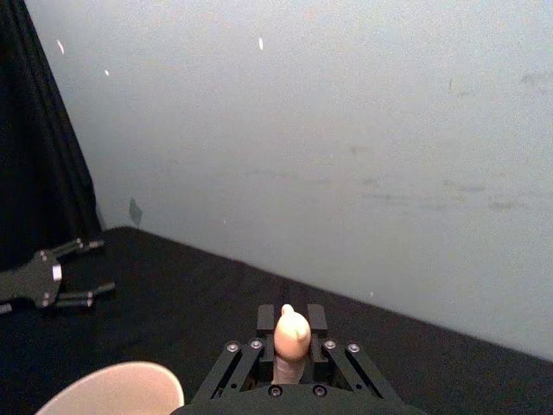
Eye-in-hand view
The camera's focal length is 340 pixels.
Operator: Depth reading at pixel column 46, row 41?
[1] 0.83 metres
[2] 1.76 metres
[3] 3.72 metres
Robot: [1] 0.83 metres
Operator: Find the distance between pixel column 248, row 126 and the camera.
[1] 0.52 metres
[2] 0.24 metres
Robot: [1] 0.52 metres
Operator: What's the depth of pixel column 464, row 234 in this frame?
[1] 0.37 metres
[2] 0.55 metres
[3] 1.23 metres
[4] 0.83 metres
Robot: [1] 0.37 metres
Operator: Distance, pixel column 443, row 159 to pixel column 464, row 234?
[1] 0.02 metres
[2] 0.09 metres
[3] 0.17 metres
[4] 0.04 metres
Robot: [2] 0.09 metres
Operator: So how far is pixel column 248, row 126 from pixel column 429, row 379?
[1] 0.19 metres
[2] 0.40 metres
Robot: [2] 0.40 metres
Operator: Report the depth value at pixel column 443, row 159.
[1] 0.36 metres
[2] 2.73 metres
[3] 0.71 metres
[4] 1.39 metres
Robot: [1] 0.36 metres
